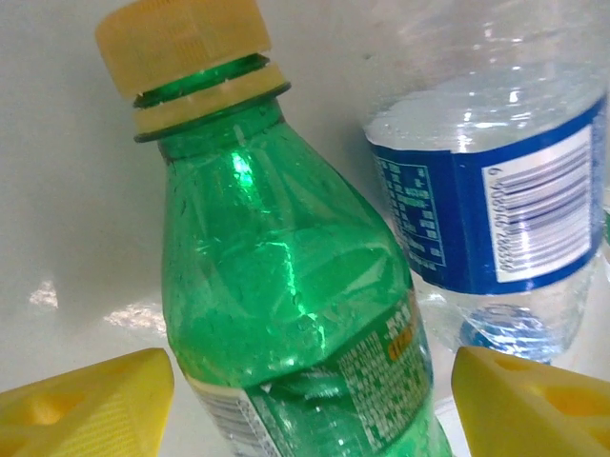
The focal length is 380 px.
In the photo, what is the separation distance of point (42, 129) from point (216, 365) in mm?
72

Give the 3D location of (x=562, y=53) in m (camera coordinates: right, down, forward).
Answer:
(0.098, -0.066, 0.141)

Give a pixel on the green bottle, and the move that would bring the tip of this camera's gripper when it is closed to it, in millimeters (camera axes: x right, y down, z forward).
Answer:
(286, 285), offset (-5, -25, -28)

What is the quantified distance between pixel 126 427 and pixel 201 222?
4.4 cm

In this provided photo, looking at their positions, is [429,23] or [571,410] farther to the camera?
[429,23]

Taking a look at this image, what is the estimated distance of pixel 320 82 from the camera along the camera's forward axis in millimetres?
111

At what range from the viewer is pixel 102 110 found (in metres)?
0.09

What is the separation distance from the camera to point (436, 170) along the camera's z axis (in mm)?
82

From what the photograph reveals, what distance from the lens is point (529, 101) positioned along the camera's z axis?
13.4 cm

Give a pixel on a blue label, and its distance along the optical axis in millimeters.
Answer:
(497, 200), 80 millimeters

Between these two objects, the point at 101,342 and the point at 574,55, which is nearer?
the point at 101,342

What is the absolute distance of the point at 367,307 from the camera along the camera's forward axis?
0.07 meters

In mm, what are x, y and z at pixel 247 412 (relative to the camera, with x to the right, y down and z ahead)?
(-11, 34, 70)

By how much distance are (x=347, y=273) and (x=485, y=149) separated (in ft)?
0.12

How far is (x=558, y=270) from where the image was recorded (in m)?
0.09

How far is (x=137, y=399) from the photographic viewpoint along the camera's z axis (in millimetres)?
78

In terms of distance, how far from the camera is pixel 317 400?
6.9cm

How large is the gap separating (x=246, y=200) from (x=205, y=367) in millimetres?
32

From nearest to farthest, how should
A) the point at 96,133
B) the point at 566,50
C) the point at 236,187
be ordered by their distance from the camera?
the point at 236,187, the point at 96,133, the point at 566,50
